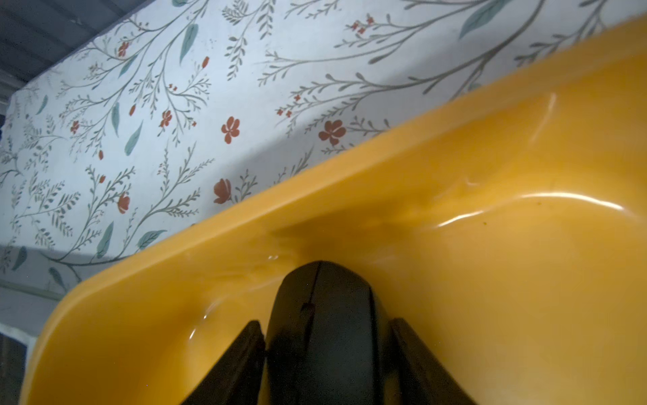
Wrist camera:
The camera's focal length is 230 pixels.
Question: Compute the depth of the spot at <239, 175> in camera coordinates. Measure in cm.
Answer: ~14.6 cm

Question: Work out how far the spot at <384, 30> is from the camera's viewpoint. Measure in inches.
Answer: ~4.8 in

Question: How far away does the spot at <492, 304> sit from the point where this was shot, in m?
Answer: ~0.085 m

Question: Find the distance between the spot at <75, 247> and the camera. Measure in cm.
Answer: ~20.6 cm

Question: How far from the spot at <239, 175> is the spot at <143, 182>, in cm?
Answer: ~9.7 cm

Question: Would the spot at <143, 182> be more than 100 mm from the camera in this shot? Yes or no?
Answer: yes

